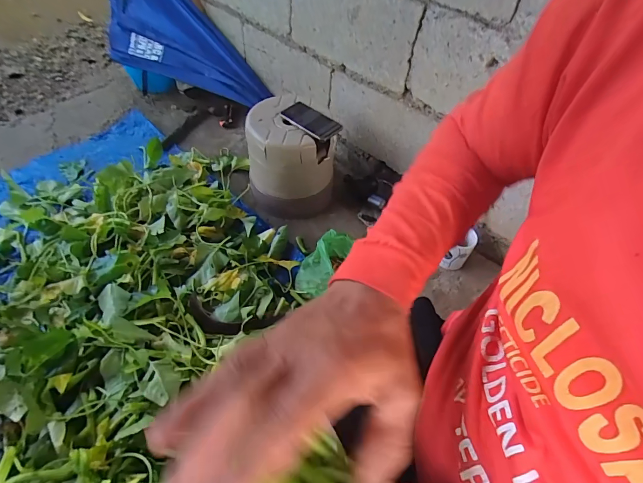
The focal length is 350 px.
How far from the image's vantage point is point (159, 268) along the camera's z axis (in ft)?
2.578

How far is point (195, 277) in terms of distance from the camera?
79.2cm

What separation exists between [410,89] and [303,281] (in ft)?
1.785

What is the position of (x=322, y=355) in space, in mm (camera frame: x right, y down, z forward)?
(0, 70, 219)

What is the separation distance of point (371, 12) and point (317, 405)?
908mm

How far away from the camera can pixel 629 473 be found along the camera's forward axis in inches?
7.47

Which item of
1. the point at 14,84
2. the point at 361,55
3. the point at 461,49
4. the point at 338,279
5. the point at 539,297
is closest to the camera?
the point at 539,297

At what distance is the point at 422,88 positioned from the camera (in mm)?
852

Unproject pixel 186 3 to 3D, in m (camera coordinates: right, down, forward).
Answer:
(-0.416, -0.733, 1.091)

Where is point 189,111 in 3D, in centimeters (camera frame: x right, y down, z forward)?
(-47.1, -46.4, 126.7)

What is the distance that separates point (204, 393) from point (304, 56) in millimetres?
1044

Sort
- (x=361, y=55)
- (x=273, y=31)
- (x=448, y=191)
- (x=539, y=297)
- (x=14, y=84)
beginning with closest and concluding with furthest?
(x=539, y=297) → (x=448, y=191) → (x=361, y=55) → (x=273, y=31) → (x=14, y=84)

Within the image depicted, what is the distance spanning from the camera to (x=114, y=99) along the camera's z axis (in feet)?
4.123

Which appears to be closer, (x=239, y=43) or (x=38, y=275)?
(x=38, y=275)

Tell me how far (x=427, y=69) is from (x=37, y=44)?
7.307ft

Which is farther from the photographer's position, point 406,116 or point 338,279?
point 406,116

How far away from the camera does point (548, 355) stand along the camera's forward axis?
22.4 centimetres

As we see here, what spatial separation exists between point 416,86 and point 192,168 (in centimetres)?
61.9

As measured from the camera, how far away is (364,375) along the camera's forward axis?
225 mm

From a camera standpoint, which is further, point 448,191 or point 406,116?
point 406,116

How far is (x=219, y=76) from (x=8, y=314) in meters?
0.874

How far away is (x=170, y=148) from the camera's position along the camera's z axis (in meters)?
1.120

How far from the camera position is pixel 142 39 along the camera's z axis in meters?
1.114
